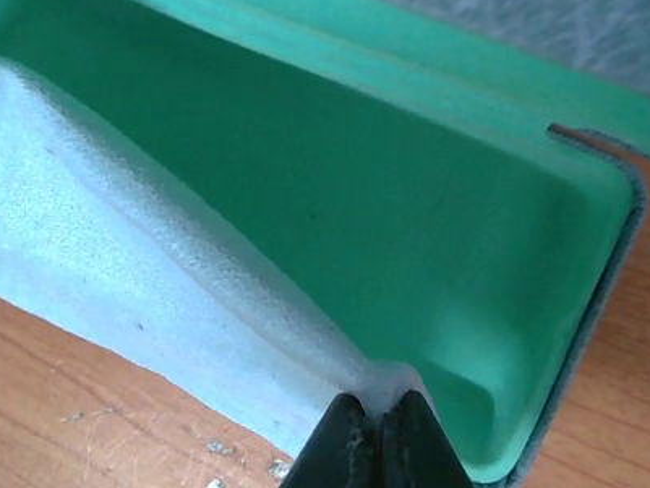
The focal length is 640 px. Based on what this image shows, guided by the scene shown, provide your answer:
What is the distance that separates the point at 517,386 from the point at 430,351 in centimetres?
1.9

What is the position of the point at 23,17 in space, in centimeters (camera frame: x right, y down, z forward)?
(-7.1, -5.3, 15.0)

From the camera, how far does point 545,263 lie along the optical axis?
0.12m

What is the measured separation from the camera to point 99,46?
0.14 metres

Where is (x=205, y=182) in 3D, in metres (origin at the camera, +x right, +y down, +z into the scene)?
(-0.026, -0.014, 0.141)

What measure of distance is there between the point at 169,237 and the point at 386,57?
5.0 cm

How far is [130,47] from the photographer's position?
5.64 inches

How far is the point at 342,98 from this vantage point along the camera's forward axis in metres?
0.13

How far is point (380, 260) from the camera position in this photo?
5.19 inches

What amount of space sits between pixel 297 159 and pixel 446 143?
0.104 feet

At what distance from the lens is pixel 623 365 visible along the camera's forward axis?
0.398ft

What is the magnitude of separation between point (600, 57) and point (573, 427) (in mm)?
95

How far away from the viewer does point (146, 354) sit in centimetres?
13.4

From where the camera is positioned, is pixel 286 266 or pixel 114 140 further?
pixel 286 266

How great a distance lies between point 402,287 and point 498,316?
2.0 cm

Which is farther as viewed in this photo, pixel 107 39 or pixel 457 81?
pixel 107 39

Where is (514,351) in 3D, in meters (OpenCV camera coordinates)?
(0.037, 0.021, 0.123)

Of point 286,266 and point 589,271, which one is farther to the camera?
point 286,266

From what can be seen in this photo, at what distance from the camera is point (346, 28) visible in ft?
0.35

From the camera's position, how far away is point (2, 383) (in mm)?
162

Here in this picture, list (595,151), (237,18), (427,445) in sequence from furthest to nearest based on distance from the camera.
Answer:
(237,18) → (595,151) → (427,445)

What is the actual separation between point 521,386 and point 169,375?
0.07 meters

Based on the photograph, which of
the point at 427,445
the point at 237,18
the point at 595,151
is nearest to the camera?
the point at 427,445
